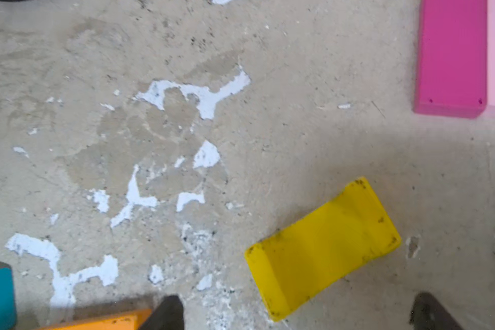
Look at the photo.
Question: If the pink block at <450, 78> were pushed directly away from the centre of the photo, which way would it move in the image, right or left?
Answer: right

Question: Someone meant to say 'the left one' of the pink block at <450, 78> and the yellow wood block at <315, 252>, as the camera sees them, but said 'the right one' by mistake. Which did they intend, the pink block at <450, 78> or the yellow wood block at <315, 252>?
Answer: the yellow wood block

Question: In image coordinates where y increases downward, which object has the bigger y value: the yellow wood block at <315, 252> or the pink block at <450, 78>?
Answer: the yellow wood block

